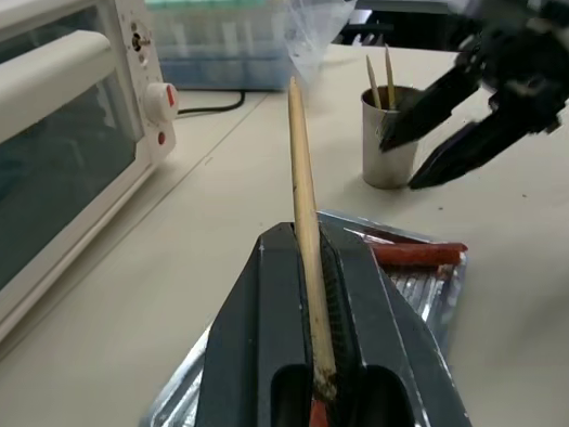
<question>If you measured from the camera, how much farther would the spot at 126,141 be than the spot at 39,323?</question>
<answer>Roughly 7.5 centimetres.</answer>
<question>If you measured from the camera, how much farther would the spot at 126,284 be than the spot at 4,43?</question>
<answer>Roughly 8.0 centimetres.</answer>
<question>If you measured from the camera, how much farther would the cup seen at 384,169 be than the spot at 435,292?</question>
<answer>Roughly 10.3 centimetres.</answer>
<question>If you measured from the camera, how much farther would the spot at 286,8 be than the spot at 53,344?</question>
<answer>Roughly 26.3 centimetres.</answer>
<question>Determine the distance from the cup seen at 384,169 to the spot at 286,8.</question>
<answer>Roughly 28.5 centimetres.</answer>
